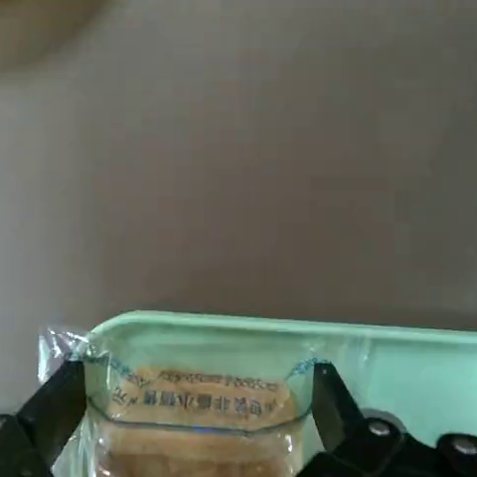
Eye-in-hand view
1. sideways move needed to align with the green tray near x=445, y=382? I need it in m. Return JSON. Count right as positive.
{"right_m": 0.102}
